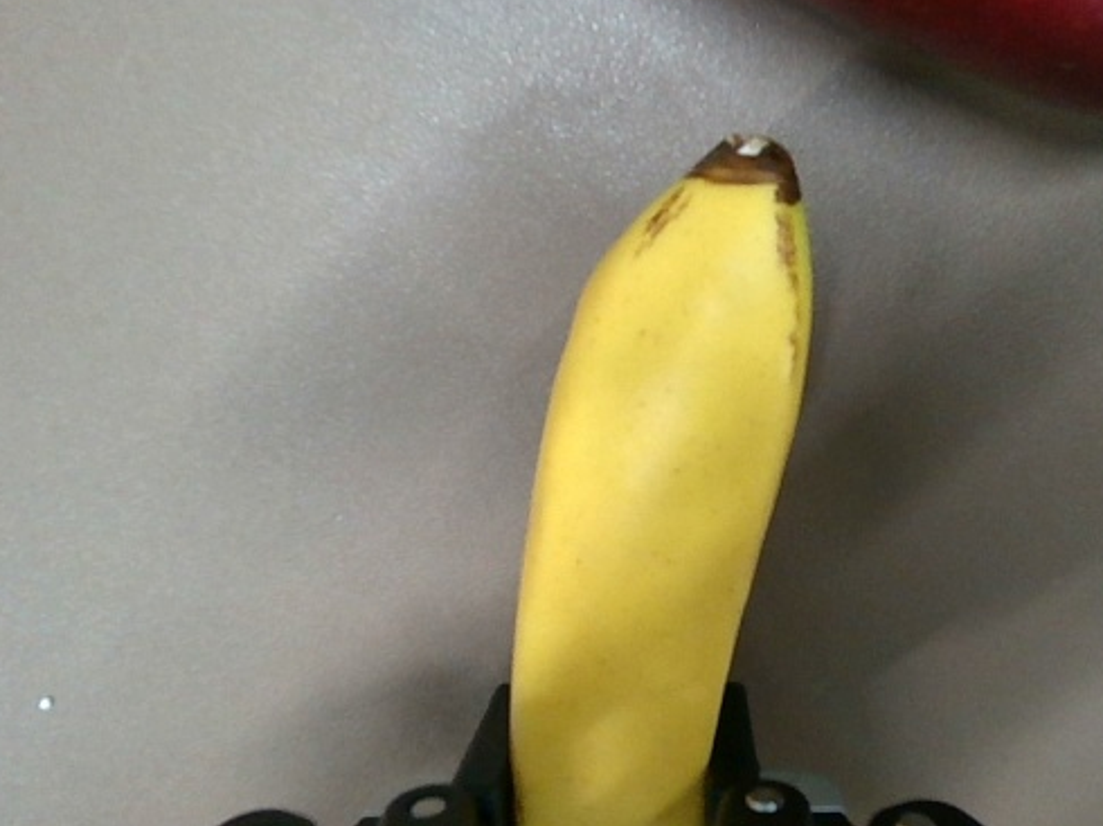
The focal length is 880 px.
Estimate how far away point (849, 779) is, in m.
0.168
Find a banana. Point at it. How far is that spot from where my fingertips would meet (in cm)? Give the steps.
Where the fingertips would meet: pixel (620, 735), depth ≈ 16.4 cm
Banana: pixel (671, 424), depth ≈ 11.1 cm
Ahead = object depth - fingertip depth = 11.1 - 16.4 = -5.3 cm
Right of the fingertips ≈ 1.0 cm
Down from the fingertips ≈ -6.0 cm
Straight-line distance = √(ahead² + right² + down²) = √((-5.3)² + 1.0² + (-6.0)²) = 8.1 cm
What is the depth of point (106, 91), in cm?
13.6
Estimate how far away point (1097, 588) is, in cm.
16.0
